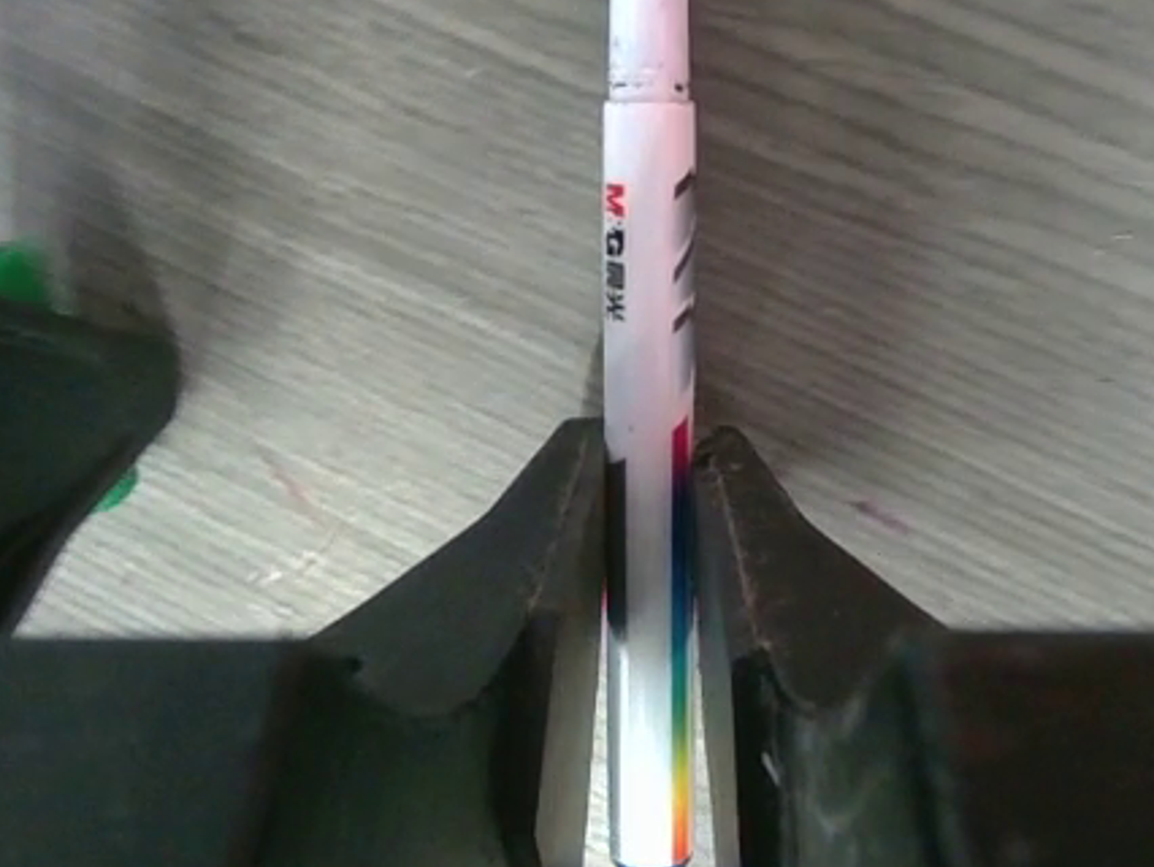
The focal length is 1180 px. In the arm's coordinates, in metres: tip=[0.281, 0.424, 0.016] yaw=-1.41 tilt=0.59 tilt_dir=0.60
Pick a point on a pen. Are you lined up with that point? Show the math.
Pen: pixel (646, 107)
Going straight down, the gripper lands at: (652, 440)
Error right in the image ≈ 0.003 m
Error up in the image ≈ 0.046 m
Image right, in the arm's axes = (cos(yaw), sin(yaw)) = (cos(-1.41), sin(-1.41)) = (0.160, -0.987)
Image up, in the arm's axes = (-sin(yaw), cos(yaw)) = (0.987, 0.160)
Move = error right * image right + error up * image up = 0.003 * (0.160, -0.987) + 0.046 * (0.987, 0.160) = (0.046, 0.004) m
Target = tip + move = (0.281, 0.424) + (0.046, 0.004) = (0.327, 0.428) m
Distance to move = sqrt(0.046^2 + 0.004^2) = 0.046 m
Lined up (within 0.02 m)? 0.046 >= 0.02, so no
